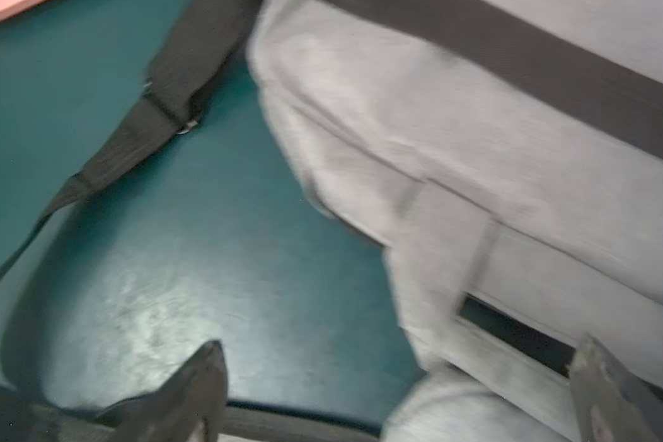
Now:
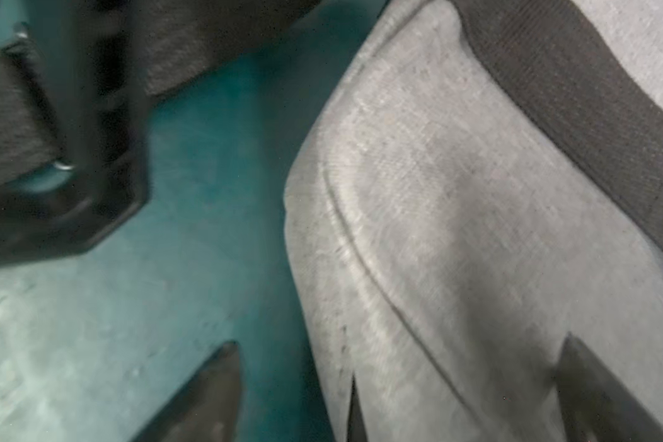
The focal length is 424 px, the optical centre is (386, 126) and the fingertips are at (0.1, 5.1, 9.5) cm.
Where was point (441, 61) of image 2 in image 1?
[301, 6]
